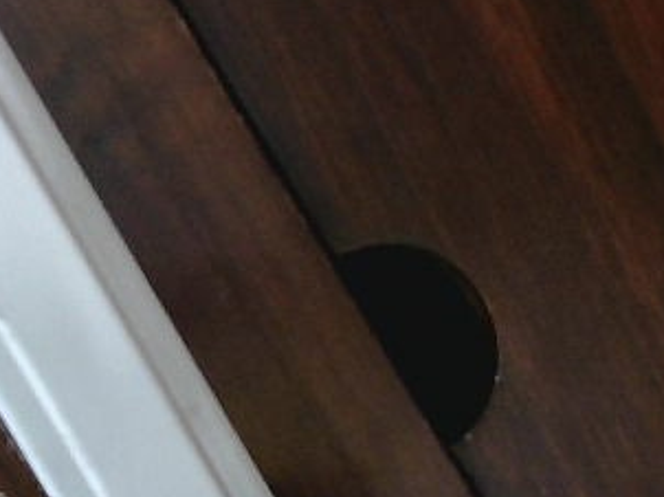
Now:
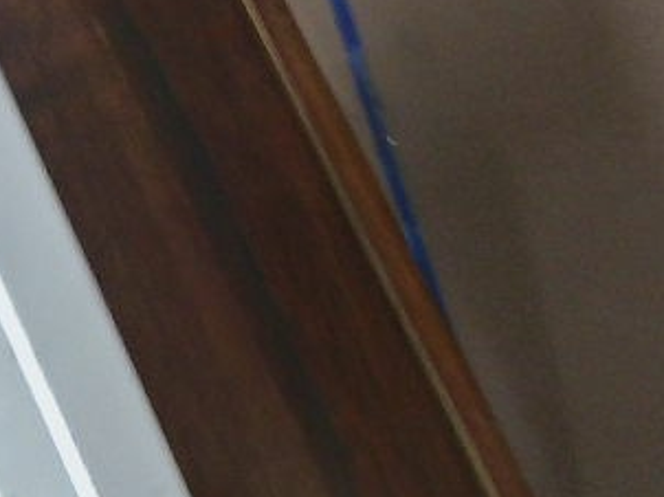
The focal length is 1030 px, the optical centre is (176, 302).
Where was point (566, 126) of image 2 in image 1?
out of view
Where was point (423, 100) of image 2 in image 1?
out of view
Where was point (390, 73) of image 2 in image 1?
out of view
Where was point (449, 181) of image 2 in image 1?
out of view
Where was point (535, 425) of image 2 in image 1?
out of view
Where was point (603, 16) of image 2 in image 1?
out of view
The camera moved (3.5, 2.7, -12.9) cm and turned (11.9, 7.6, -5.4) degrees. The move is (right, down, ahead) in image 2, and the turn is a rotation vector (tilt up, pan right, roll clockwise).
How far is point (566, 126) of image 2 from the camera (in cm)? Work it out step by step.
Same point in image 1: out of view, so can't triangulate
Estimated depth: about 24.6 cm
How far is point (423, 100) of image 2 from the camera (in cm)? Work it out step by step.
Same point in image 1: out of view, so can't triangulate
Estimated depth: about 29.3 cm
